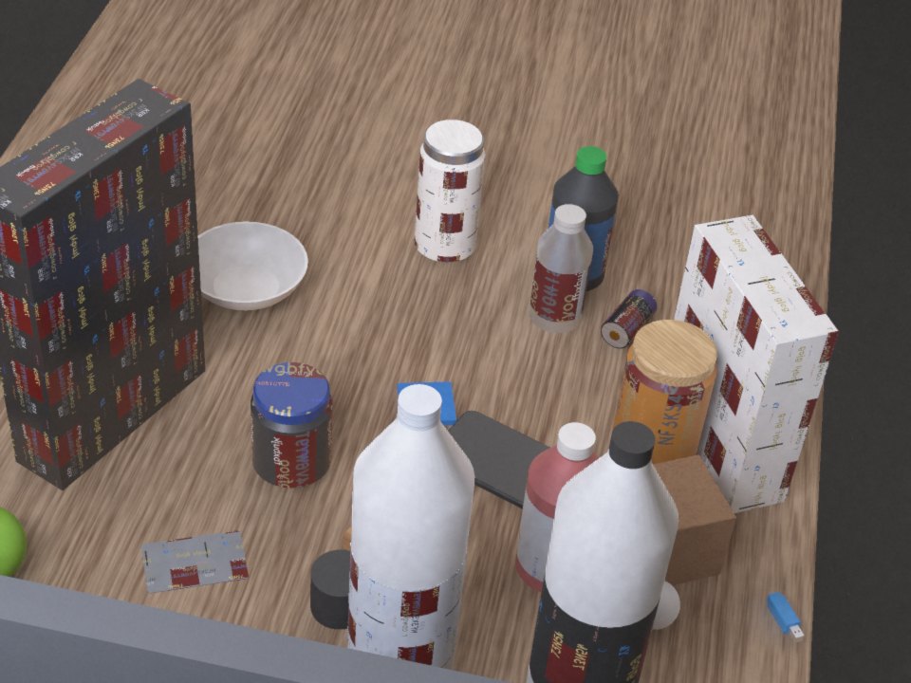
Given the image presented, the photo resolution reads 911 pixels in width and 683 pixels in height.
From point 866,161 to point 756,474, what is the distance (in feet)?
5.89

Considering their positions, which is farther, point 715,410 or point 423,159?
point 423,159

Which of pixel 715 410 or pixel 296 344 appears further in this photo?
pixel 296 344

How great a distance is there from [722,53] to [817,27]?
0.15 metres

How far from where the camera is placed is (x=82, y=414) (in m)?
1.40

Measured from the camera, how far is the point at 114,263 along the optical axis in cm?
133.7

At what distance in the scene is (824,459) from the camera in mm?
2496

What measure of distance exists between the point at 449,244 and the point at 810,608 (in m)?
0.54

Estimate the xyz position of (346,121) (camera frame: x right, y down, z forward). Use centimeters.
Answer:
(-12.7, -25.6, 185.8)

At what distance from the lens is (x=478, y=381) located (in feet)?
5.12

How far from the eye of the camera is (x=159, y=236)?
137.7cm

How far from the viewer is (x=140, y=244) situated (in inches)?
53.45

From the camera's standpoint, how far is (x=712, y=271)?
1399 millimetres

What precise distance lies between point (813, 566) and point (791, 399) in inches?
6.39

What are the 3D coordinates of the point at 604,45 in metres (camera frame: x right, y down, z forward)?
(0.189, -0.374, 2.014)

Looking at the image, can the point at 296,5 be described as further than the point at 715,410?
Yes

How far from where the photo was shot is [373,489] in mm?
1128
